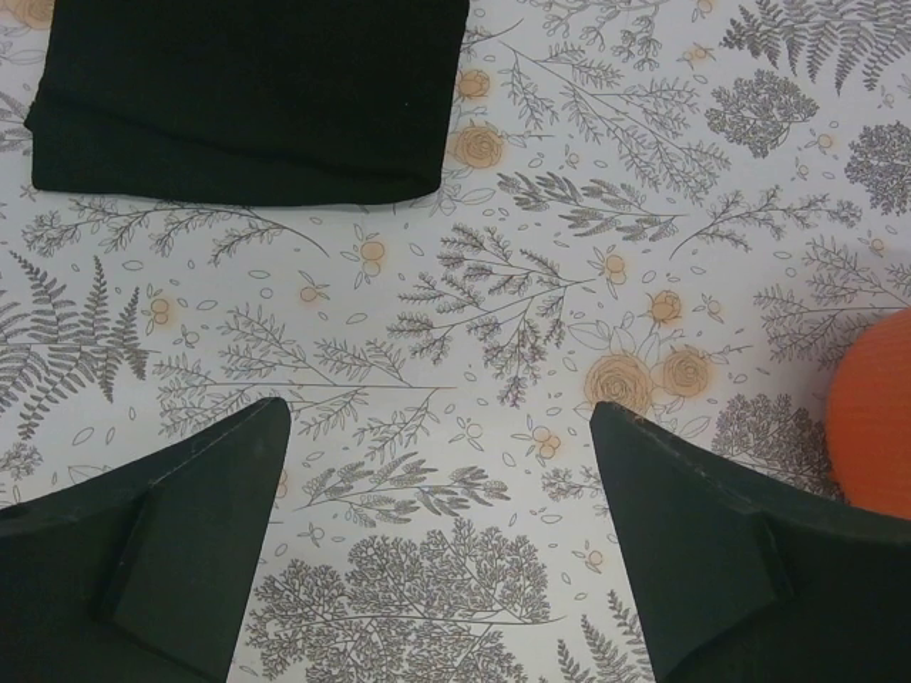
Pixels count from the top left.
(1) Give the horizontal offset in the image from the fingertips to the black cloth at (279, 103).
Solution: 8.8 centimetres to the left
(2) Is the black cloth at (279, 103) beyond where the jaws end up after a 30 centimetres advance along their pointing direction? True or false?
Solution: false
